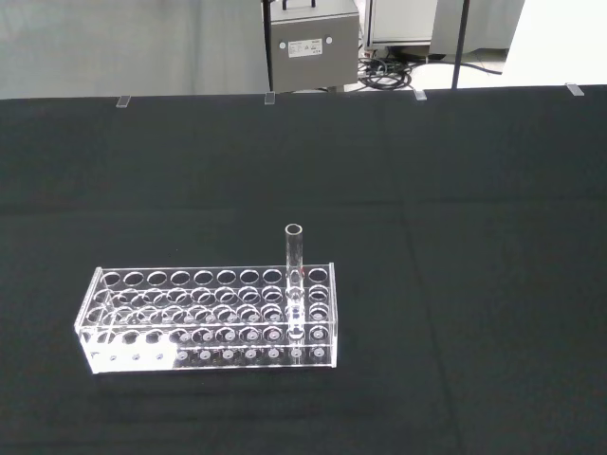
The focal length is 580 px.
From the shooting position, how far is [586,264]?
0.719 metres

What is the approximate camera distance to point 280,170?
878 millimetres

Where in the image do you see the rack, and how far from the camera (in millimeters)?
[209, 317], 590 millimeters

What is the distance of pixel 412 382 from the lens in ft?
1.930

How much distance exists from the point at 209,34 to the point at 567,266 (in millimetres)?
1130

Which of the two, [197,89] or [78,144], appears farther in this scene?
[197,89]

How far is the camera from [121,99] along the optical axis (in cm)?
104.8

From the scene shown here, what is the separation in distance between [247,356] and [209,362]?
0.129ft

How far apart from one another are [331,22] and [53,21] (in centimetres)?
82.0

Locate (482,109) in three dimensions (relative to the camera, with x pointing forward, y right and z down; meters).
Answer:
(1.015, 0.306, -0.208)

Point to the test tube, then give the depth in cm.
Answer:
(295, 256), 55.6 cm

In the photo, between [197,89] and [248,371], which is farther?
[197,89]

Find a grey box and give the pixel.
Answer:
(311, 43)

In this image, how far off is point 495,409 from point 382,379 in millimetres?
111

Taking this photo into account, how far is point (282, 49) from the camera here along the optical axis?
180.0cm

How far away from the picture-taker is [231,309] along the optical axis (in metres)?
0.592

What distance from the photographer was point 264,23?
1.556 metres

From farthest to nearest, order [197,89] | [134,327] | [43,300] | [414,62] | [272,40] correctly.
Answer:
[414,62] → [272,40] → [197,89] → [43,300] → [134,327]

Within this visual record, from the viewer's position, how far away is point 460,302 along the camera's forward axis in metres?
0.671

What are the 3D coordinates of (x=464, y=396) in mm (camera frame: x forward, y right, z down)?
(577, 156, 167)
